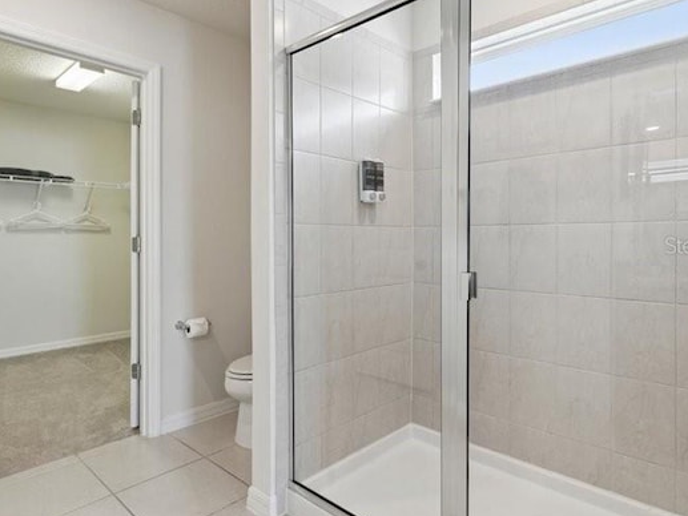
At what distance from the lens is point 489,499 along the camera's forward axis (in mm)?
1913

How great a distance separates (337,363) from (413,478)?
531 mm

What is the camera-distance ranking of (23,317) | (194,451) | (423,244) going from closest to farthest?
(423,244), (194,451), (23,317)

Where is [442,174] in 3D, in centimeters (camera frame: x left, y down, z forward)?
(-32, -27, 149)

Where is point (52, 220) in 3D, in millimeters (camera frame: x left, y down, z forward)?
(2889, -378, 4540)

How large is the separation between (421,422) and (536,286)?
791 mm

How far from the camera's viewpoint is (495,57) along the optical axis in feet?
6.46

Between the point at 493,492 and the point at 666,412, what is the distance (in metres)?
0.74

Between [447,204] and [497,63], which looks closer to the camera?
[447,204]

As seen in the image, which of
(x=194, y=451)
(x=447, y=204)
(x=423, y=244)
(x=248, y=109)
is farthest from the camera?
(x=248, y=109)

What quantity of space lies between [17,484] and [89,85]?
10.1 feet

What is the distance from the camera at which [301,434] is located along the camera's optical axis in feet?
6.46

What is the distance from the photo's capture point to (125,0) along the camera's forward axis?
2452mm

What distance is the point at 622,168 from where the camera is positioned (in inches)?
71.1

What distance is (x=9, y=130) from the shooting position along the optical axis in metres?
4.26

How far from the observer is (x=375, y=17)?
67.0 inches

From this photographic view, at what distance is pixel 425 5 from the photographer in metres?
1.54

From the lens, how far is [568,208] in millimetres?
1951

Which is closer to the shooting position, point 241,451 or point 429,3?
point 429,3

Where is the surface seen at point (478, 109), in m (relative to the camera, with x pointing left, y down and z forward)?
(-0.54, -0.59, 1.83)

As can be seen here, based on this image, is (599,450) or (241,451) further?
(241,451)

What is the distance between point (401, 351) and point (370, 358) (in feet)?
0.48

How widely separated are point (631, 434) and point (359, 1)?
2.22 meters
